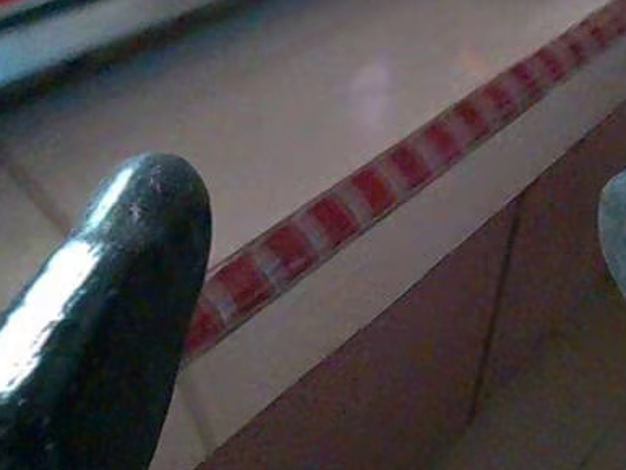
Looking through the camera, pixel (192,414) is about 22.9 cm away.
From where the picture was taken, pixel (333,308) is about 25.1 cm away.
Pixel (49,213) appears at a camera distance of 23.9 cm.
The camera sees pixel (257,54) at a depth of 29.4 cm.
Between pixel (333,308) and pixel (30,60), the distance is 14.2 cm.
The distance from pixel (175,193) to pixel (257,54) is 21.8 cm.
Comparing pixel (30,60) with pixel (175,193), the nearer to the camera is pixel (175,193).
